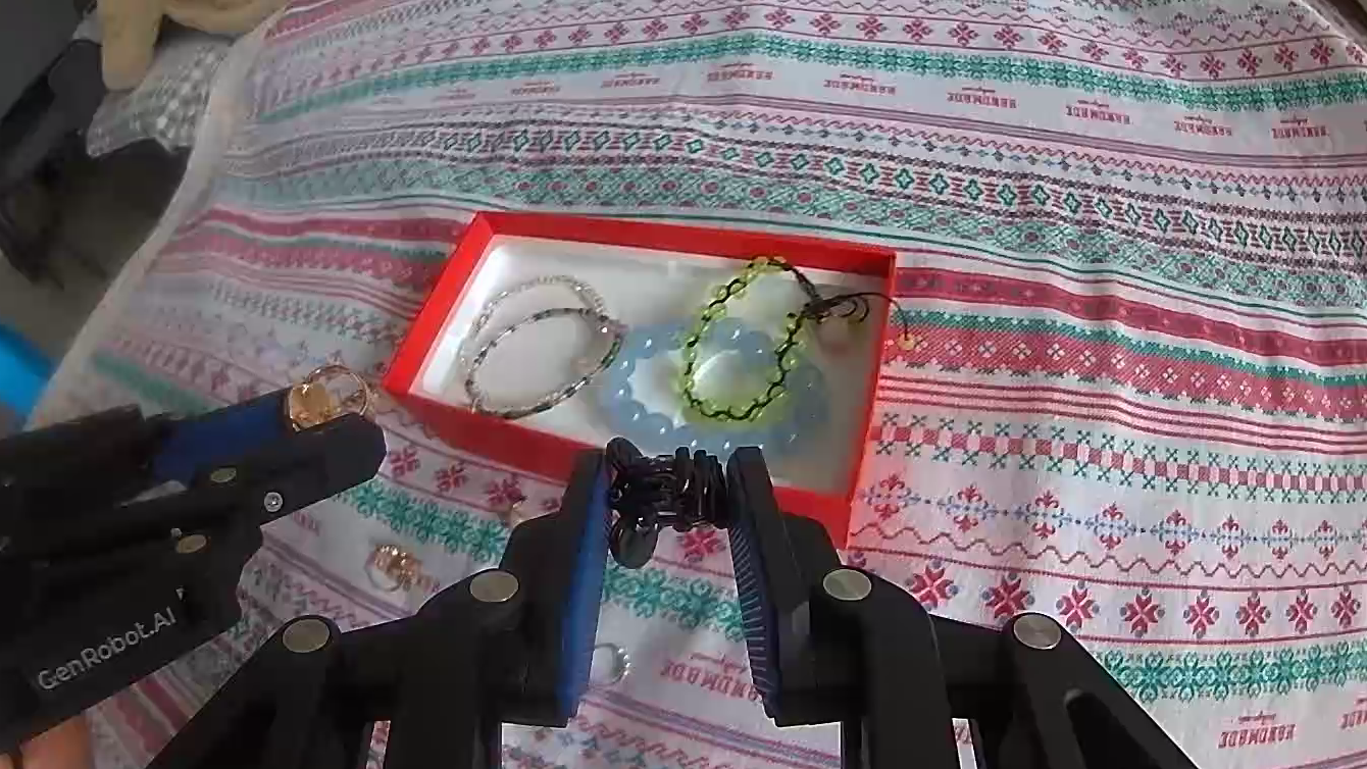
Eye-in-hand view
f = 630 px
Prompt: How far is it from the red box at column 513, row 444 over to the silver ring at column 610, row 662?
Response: Just about 8.9cm.

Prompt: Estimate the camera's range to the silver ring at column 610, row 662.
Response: 20.1cm, roughly.

